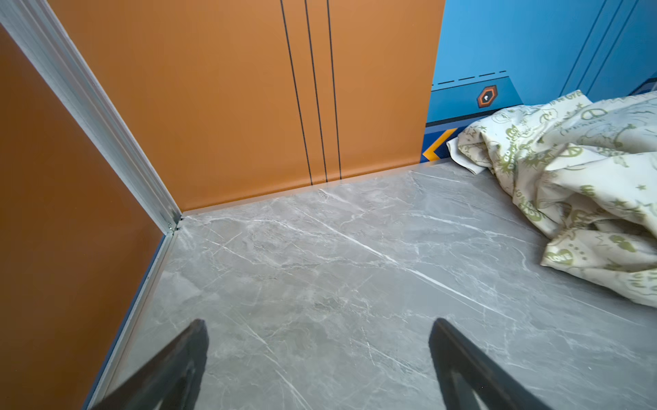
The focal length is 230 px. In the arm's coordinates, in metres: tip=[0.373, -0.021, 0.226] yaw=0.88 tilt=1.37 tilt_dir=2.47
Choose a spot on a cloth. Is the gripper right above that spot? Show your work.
Cloth: pixel (569, 154)
Going straight down, the gripper lands: below the image
Error right in the image ≈ 0.331 m
Error up in the image ≈ 0.234 m
Image right, in the arm's axes = (cos(yaw), sin(yaw)) = (cos(0.88), sin(0.88)) = (0.637, 0.771)
Image up, in the arm's axes = (-sin(yaw), cos(yaw)) = (-0.771, 0.637)
Move = error right * image right + error up * image up = 0.331 * (0.637, 0.771) + 0.234 * (-0.771, 0.637) = (0.030, 0.404) m
Target = tip + move = (0.373, -0.021) + (0.030, 0.404) = (0.403, 0.383) m
Length of the move = sqrt(0.030^2 + 0.404^2) = 0.405 m
Lined up (within 0.02 m)? 0.405 >= 0.02, so no
